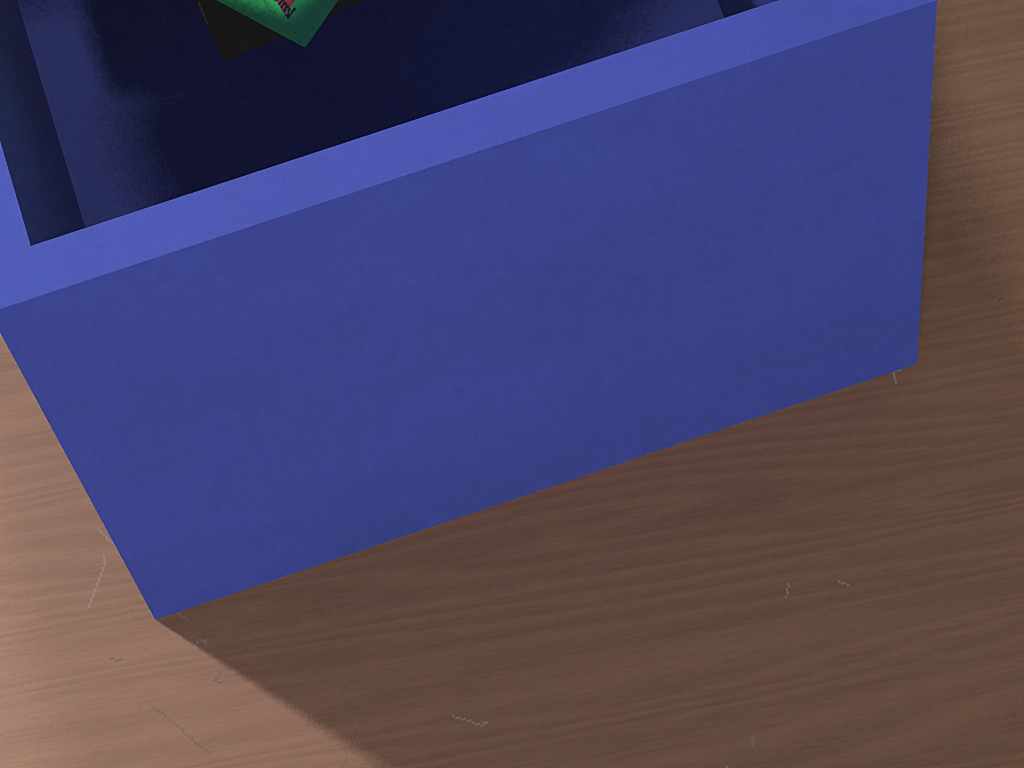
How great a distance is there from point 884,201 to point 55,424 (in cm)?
19.0

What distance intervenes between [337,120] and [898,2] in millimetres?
231

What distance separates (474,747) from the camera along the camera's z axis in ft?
2.489

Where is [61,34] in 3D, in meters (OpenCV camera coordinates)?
(-0.121, -0.094, 0.852)

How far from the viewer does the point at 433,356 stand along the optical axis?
704 mm

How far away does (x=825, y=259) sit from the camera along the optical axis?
0.724 metres

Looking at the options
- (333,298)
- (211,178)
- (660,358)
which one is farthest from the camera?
(211,178)

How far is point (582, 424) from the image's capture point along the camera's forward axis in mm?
760

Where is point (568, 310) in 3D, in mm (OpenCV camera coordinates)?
(13, -16, 706)

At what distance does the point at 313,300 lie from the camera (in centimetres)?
66.5

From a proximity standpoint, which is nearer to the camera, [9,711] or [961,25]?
[9,711]

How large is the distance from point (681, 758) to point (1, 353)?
0.207m

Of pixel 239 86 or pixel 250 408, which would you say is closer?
pixel 250 408

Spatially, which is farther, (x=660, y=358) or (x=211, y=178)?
(x=211, y=178)

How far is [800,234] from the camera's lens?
709mm

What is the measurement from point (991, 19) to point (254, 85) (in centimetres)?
19.5

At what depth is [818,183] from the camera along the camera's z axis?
69.0 centimetres

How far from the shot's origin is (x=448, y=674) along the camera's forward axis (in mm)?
767

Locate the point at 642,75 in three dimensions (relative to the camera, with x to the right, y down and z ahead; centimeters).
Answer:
(2.6, -6.2, 63.7)

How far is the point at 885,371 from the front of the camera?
0.789 metres

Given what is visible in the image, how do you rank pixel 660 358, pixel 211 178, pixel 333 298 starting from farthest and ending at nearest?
pixel 211 178 → pixel 660 358 → pixel 333 298

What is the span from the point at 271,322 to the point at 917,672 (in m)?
0.191

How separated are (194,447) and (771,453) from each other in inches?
6.15
